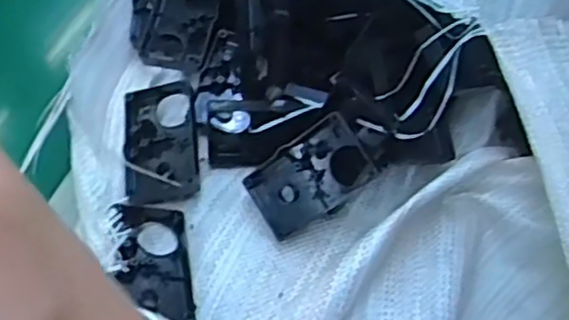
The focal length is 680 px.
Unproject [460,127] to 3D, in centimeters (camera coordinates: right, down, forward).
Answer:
(17.0, -3.1, 64.9)

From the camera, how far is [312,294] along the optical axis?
0.49m

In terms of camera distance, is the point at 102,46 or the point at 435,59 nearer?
the point at 435,59

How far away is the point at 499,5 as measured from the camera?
1.832 ft

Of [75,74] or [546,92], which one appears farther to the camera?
[75,74]

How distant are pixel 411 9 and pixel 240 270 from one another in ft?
0.83

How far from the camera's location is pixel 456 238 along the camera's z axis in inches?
21.76

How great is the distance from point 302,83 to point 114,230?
0.21 m

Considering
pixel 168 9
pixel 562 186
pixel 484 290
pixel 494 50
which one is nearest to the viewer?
pixel 562 186

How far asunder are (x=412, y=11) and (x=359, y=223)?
0.594 ft

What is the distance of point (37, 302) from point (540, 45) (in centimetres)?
42.8

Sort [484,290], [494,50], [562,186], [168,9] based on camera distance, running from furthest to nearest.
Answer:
1. [168,9]
2. [484,290]
3. [494,50]
4. [562,186]

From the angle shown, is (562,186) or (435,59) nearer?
(562,186)

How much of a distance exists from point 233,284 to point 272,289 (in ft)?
0.10

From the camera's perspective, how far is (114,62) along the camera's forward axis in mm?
631

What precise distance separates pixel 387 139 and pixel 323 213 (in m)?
0.08

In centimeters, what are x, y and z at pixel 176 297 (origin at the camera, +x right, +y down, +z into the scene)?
(-8.0, 10.2, 50.6)

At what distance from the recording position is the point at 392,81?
1.726 ft

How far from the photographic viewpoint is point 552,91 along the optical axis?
0.51 metres

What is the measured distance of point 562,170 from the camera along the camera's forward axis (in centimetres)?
48.0

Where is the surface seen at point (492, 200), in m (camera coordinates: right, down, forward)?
(0.173, 0.033, 0.561)

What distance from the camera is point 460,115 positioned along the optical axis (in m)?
0.66

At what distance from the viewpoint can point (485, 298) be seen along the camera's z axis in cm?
58.9
